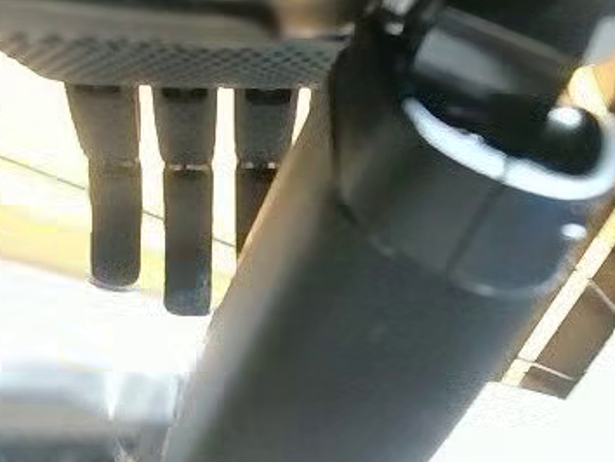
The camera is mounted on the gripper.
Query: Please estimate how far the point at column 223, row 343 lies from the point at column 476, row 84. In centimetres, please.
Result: Approximately 4.0 cm.
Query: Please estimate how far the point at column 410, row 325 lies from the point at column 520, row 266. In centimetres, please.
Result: Approximately 1.1 cm.
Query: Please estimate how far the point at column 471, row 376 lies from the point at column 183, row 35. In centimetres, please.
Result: Approximately 4.7 cm.
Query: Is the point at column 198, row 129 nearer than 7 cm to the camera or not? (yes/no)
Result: no
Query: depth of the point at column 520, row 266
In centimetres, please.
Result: Maybe 5.1 cm.
